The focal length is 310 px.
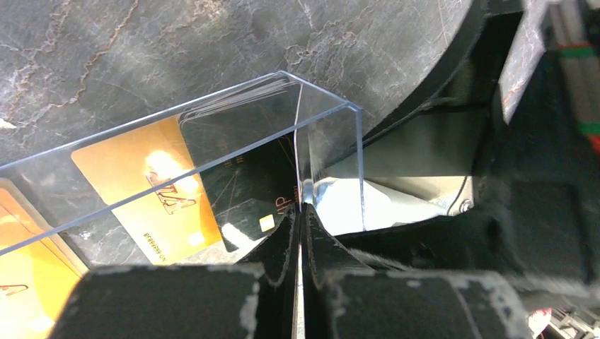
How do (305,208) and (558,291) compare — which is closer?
(558,291)

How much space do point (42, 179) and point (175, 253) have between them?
7.5 cm

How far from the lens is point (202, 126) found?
15.1 centimetres

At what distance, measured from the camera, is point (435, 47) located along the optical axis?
0.703ft

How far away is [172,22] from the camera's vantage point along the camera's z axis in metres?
0.131

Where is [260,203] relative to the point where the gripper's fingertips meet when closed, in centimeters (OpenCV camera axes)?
(-2.4, 0.0, 2.5)

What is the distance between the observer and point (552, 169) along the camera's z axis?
71 mm

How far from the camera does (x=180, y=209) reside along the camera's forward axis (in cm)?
16.7

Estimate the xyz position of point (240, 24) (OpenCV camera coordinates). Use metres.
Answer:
(-0.031, -0.070, 0.145)

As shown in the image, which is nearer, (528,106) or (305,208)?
(528,106)

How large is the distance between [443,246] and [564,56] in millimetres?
59

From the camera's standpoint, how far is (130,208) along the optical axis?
0.518 ft

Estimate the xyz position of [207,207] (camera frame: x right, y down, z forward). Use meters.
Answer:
(-0.054, 0.021, 0.170)

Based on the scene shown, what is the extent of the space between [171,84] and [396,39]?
0.138 metres

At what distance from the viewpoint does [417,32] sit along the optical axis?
0.199 meters

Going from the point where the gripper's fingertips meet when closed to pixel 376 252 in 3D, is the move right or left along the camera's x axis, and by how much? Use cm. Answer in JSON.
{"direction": "right", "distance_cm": 3.0}

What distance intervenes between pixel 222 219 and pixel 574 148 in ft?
0.506

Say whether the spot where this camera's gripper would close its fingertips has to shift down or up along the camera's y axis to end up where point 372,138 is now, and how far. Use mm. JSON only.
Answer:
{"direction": "up", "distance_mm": 34}

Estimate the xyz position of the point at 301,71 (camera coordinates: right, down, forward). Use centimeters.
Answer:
(-0.2, -5.6, 17.3)

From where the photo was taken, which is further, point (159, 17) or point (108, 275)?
point (159, 17)

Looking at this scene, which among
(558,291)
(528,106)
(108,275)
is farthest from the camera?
(528,106)

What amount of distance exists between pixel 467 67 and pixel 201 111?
118 millimetres

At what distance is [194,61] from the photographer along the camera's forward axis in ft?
0.468

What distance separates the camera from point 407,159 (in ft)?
0.505

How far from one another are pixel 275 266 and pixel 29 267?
0.467ft

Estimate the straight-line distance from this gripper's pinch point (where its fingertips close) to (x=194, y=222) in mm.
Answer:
66

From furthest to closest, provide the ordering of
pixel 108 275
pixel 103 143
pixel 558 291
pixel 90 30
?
pixel 103 143 → pixel 90 30 → pixel 558 291 → pixel 108 275
